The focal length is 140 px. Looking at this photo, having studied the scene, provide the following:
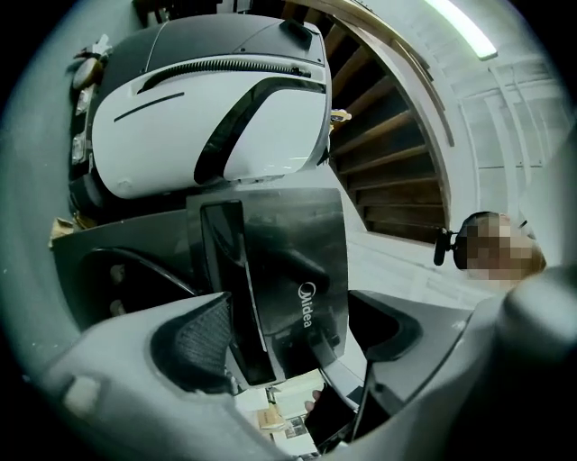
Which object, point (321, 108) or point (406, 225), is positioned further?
point (406, 225)

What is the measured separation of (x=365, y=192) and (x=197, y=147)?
6.346 feet

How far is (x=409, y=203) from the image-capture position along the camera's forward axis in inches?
43.99

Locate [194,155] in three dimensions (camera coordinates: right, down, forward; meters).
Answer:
(-0.272, -0.207, 0.314)

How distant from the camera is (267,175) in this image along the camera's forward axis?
0.538 meters

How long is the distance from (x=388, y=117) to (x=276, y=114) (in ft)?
3.387

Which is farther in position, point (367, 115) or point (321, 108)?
point (367, 115)

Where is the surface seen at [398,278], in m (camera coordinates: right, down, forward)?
(1.618, 0.767, 1.663)

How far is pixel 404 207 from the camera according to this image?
1.311 m

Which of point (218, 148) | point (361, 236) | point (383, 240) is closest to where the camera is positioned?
point (218, 148)

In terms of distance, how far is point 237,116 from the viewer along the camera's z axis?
0.296m

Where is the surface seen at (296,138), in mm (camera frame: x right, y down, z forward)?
(19, -285, 387)

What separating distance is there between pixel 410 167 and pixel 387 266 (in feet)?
5.166

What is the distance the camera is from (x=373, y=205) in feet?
5.403

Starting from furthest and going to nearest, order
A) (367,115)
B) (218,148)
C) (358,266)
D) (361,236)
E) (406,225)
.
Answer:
1. (358,266)
2. (361,236)
3. (406,225)
4. (367,115)
5. (218,148)

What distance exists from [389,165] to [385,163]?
0.045 metres

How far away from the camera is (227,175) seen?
44.3cm

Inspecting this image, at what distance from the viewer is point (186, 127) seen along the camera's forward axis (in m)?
0.253

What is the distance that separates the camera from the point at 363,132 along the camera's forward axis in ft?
3.319

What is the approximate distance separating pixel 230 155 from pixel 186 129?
0.473 feet

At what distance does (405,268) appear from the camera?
5.094 feet

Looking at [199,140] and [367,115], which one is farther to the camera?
[367,115]

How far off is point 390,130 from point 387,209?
1.013 metres
